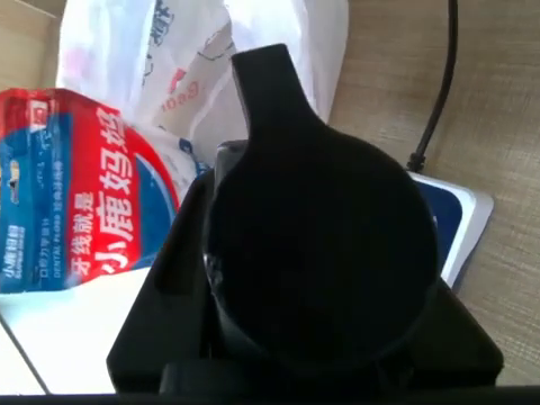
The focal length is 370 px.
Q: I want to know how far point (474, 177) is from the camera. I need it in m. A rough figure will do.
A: 0.23
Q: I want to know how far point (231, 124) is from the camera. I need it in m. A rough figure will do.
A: 0.34
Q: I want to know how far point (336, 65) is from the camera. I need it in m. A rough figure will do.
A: 0.28
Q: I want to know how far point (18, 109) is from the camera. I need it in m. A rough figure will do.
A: 0.25
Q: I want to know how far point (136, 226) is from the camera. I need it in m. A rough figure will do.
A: 0.29
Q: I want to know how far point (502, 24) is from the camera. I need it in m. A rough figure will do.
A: 0.23
